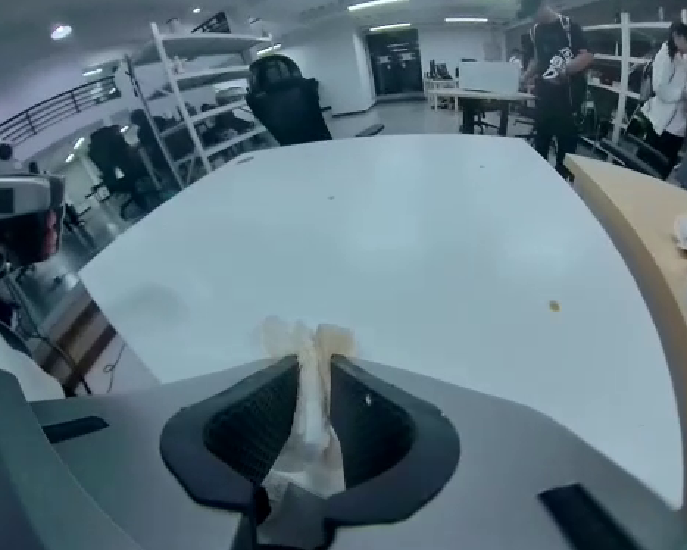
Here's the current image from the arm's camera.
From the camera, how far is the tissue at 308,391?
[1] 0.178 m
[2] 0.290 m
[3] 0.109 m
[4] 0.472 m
[3]
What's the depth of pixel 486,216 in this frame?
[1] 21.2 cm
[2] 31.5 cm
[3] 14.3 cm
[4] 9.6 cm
[1]
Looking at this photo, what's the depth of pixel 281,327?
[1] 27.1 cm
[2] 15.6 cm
[2]
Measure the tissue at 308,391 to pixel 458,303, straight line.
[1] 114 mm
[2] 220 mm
[1]
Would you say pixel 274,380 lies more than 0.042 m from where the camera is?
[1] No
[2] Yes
[2]
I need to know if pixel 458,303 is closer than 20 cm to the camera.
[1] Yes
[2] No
[1]
